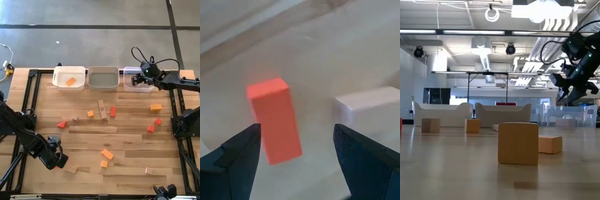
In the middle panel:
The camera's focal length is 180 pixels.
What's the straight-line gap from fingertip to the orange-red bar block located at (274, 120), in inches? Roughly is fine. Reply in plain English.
Straight-line range from the fingertips to the orange-red bar block located at (274, 120): 1 inch.
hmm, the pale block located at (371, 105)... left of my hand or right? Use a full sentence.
For alignment with the pale block located at (371, 105), the direction of travel is right.
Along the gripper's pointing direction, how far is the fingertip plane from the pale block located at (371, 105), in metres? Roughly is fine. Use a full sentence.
The forward offset of the pale block located at (371, 105) from the gripper's fingertips along the gripper's pointing direction is 0.04 metres.
